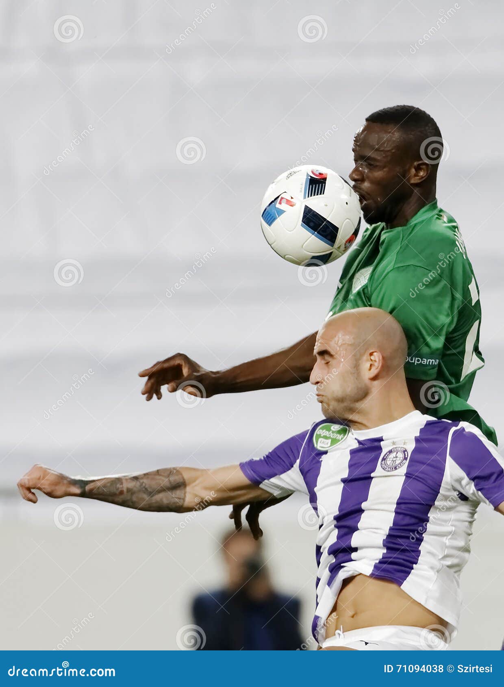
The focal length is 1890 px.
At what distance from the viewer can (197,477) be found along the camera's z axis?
479cm

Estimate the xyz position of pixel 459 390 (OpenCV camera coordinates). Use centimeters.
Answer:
(53, 12, 486)

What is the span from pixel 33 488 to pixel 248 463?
26.4 inches

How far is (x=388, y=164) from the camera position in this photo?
190 inches

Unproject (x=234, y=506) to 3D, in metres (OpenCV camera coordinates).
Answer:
(-0.05, 0.43, 4.94)

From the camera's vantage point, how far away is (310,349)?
5.37 meters

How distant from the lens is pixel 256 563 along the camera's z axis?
7453 mm

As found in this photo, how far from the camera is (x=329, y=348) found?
178 inches

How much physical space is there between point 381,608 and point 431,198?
1.24m

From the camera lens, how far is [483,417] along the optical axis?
9812mm

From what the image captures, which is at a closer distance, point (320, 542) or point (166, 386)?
point (320, 542)

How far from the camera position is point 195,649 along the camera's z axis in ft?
21.5

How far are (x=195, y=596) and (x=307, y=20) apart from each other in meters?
3.86

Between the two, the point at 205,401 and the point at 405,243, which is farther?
the point at 205,401

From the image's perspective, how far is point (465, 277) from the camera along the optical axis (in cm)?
469

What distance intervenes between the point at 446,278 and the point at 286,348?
3.29 feet

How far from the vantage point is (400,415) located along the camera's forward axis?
448 centimetres

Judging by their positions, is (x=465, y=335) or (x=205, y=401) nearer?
(x=465, y=335)

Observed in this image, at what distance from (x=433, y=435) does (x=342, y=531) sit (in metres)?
0.33

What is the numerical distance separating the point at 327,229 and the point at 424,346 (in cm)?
57

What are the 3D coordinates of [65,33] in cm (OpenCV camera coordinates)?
(-105, -174, 1060)
